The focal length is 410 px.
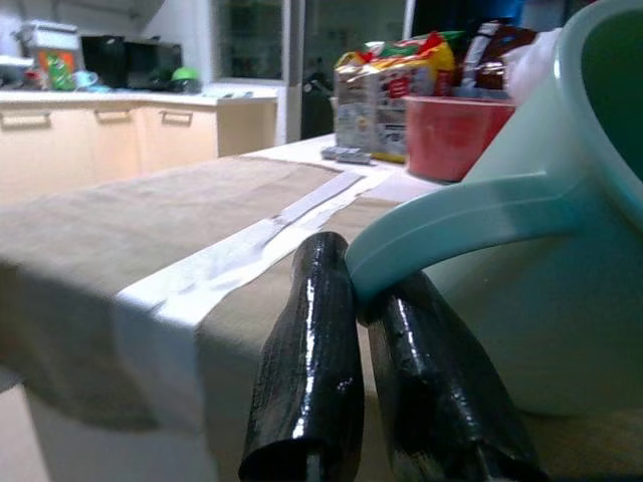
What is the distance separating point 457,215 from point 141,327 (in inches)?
5.83

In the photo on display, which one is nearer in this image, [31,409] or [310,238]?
[310,238]

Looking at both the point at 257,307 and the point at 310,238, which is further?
the point at 257,307

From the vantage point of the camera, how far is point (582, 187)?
6.9 centimetres

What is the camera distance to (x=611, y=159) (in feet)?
0.21

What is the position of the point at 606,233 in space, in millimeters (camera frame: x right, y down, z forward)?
(49, 0, 69)

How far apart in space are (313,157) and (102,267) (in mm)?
371

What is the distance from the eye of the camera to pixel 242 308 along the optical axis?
16.8 cm

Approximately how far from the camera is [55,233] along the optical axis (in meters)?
0.24

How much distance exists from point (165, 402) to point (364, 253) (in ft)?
0.50

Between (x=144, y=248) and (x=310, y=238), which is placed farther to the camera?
(x=144, y=248)

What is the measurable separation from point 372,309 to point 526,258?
3.4 centimetres

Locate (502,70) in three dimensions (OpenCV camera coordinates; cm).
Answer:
(20.9, -18.7, 46.5)

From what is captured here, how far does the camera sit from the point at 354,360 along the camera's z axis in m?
0.06

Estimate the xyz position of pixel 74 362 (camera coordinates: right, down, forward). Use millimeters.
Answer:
(-120, 62, 201)

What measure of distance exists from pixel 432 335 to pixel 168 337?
13.1cm

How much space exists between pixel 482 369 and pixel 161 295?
0.15 metres

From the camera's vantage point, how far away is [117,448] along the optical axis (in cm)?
23.1

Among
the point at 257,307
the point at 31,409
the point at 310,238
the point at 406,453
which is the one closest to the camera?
the point at 406,453

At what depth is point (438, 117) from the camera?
1.335 ft

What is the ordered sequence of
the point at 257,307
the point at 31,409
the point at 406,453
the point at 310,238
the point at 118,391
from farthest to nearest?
the point at 31,409 > the point at 118,391 > the point at 257,307 > the point at 310,238 > the point at 406,453

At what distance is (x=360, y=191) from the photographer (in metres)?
0.38

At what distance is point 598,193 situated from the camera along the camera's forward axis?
0.221 feet
